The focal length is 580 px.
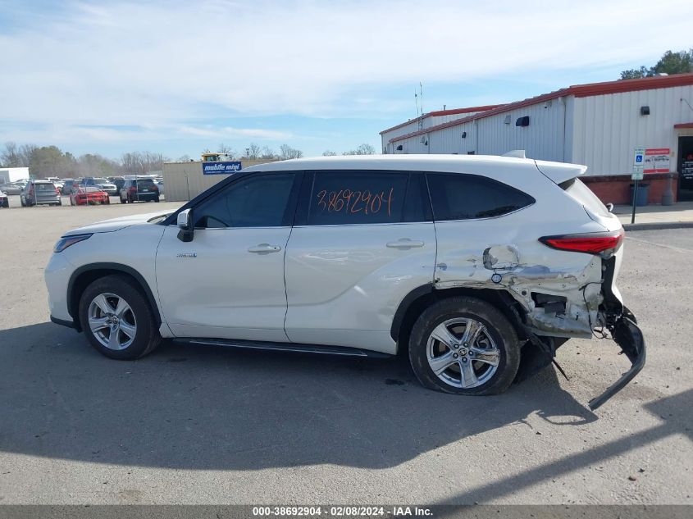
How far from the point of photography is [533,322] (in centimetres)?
445

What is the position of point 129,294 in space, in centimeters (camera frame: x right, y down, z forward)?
(-200, 33, 539)

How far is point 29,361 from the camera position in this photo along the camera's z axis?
5641 mm

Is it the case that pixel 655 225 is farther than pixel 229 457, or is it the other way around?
pixel 655 225

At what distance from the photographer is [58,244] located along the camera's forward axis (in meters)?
5.78

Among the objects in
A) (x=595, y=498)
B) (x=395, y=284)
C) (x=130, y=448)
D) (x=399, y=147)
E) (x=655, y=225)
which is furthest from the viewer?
(x=399, y=147)

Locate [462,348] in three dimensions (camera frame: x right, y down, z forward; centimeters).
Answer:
(91, 70, 460)

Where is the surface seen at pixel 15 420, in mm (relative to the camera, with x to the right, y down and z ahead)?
(-2464, 1195, 4328)

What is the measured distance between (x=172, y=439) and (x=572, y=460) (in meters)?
2.64

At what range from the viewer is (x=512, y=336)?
4.48 metres

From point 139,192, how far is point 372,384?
3766 cm

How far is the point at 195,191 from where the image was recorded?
138 feet

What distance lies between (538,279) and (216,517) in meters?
2.76

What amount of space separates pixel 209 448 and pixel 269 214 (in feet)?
6.78

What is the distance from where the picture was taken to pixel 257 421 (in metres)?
4.26

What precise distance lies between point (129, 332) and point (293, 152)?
51.5m

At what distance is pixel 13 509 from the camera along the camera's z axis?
3.22 metres

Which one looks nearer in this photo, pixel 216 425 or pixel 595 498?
pixel 595 498

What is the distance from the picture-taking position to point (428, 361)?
4664 millimetres

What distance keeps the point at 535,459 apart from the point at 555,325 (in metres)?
1.14

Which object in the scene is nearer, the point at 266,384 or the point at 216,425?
the point at 216,425

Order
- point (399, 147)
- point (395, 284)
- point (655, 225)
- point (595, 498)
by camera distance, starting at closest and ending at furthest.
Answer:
point (595, 498) → point (395, 284) → point (655, 225) → point (399, 147)

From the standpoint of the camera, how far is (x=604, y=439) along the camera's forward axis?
391 centimetres
